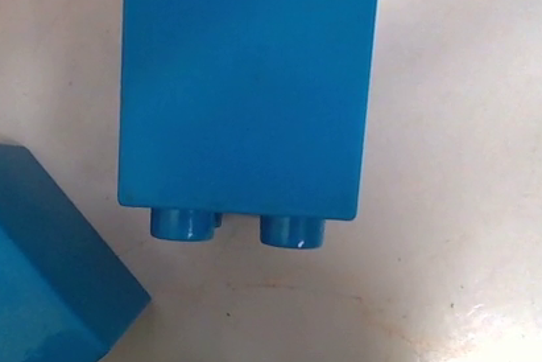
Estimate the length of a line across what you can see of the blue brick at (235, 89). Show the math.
Physical size ≈ 3.1 cm
Endpoints: (121, 87), (366, 93)
Size in the image = √((366 - 121)² + (93 - 87)²) = 245 px
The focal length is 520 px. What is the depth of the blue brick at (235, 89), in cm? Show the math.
Depth = focal length × physical size / size in the image = 520 × 3.1 / 245 = 6.6 cm
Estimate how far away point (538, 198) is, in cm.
9.7
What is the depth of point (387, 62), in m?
0.094
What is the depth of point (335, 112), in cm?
6.6
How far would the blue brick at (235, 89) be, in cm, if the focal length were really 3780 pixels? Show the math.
Depth = focal length × physical size / size in the image = 3780 × 3.1 / 245 = 47.8 cm
